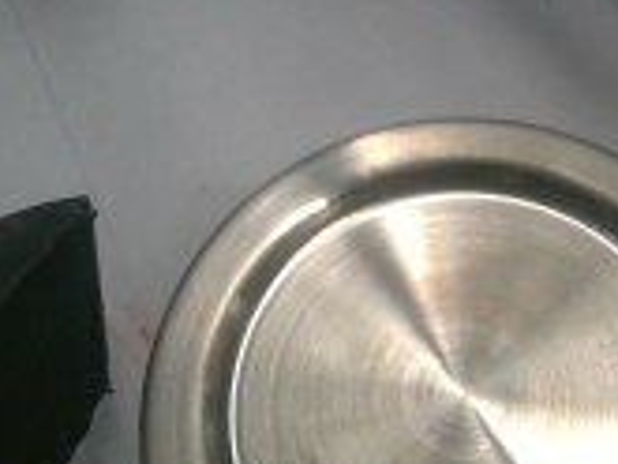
(1) In terms of distance to the camera, which is greater: the point at <43, 447> or the point at <230, 136>?
Solution: point at <230, 136>
(2) In terms of distance to the camera, which is greater: the point at <125, 458> or the point at <61, 454>?
Solution: point at <125, 458>
(3) In terms of distance to the camera, which is greater: the point at <136, 402> or the point at <533, 406>?
Solution: point at <136, 402>
(4) Estimate depth: the point at <196, 121>. Measure in millimetres. Digits only.
Solution: 134
(5) How much distance lies between the point at <125, 458> and the point at <533, 406>, point to point? Measure in millimetres. Digits only.
Solution: 54
